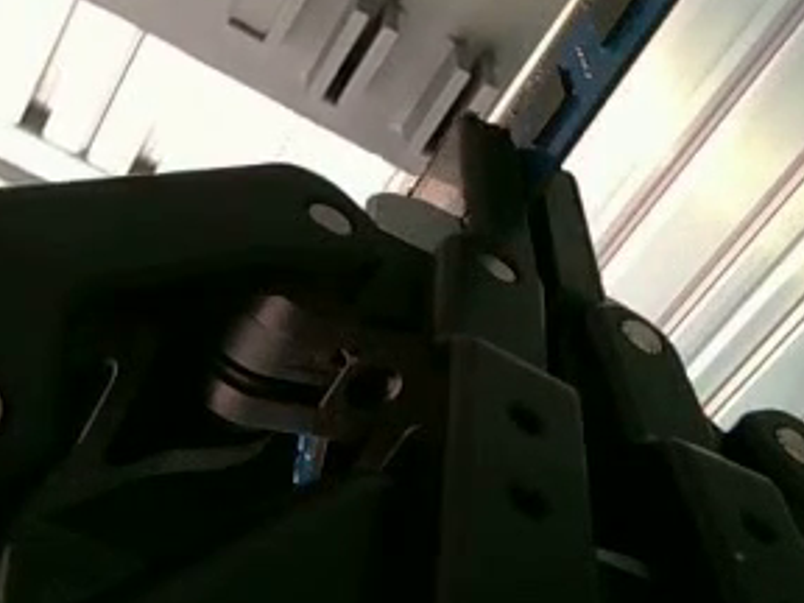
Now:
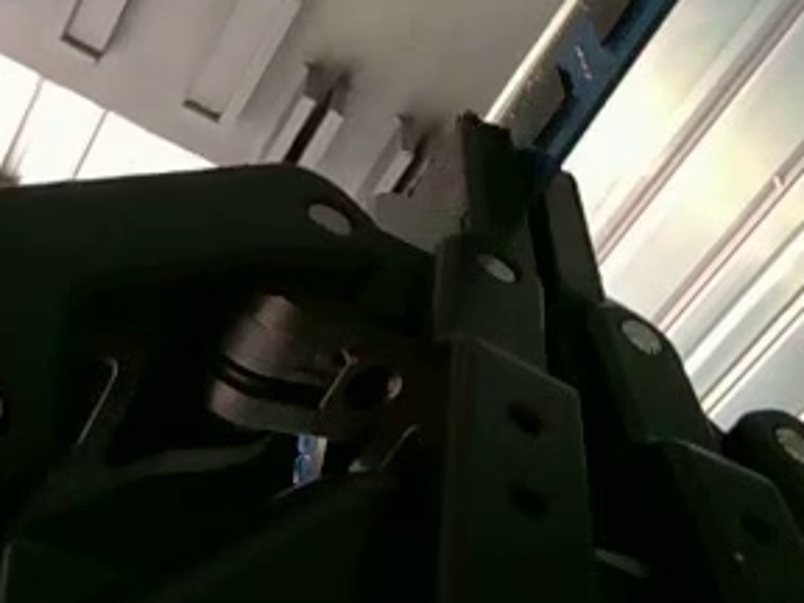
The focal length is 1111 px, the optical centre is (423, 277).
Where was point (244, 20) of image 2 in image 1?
out of view
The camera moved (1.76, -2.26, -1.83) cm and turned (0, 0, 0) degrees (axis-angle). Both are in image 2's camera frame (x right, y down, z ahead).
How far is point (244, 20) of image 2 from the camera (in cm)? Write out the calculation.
Match in image 1: out of view, so can't triangulate
Depth ≈ 34.9 cm
